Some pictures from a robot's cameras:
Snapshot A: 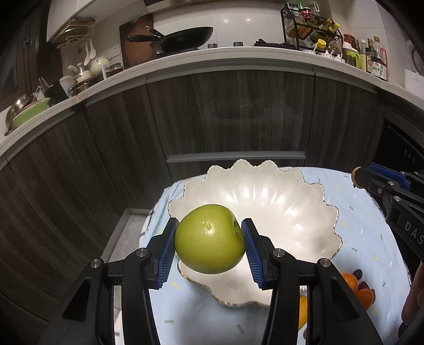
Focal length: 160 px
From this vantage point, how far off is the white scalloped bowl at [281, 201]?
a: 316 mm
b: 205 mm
a: 316 mm

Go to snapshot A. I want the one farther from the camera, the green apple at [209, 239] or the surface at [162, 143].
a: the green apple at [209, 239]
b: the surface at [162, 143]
b: the surface at [162, 143]

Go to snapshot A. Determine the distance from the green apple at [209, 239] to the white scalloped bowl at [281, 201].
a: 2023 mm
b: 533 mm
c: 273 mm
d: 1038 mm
c: 273 mm

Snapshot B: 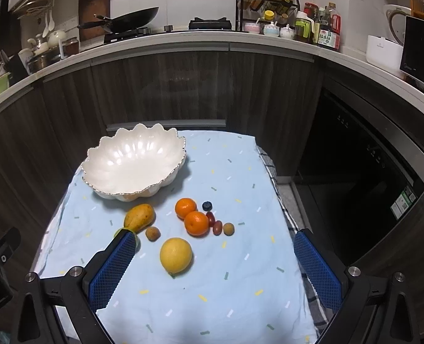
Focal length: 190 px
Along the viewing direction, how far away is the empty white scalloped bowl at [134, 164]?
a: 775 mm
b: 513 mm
b: 513 mm

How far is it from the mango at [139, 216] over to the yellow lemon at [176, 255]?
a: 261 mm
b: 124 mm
b: 124 mm

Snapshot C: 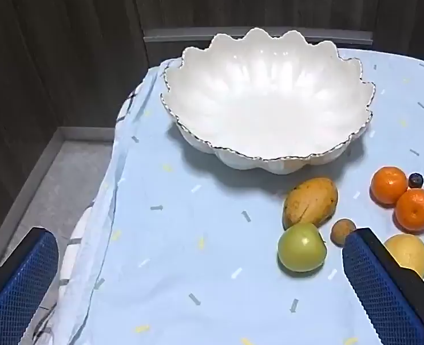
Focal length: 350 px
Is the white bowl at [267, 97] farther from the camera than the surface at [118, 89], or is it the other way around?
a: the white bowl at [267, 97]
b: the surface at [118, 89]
b: the surface at [118, 89]

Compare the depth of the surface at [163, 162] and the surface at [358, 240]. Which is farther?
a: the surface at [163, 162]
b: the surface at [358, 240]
a: the surface at [163, 162]

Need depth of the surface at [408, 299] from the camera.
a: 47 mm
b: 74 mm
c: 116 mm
b: 74 mm

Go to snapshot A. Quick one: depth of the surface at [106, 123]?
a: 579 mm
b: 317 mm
a: 579 mm

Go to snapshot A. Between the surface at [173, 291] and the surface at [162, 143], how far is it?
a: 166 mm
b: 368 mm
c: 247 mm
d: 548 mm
d: 548 mm

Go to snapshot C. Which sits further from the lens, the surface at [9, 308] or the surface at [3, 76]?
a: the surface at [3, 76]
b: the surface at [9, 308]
a: the surface at [3, 76]

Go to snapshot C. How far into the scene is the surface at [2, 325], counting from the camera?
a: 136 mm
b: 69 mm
b: 69 mm

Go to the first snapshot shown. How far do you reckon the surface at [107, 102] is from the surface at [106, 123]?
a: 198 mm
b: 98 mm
b: 98 mm

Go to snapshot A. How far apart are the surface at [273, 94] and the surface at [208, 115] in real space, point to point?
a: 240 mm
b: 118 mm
a: 240 mm

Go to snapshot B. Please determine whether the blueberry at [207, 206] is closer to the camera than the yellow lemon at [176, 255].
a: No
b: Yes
a: No

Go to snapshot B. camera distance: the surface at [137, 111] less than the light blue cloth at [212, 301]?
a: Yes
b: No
b: No

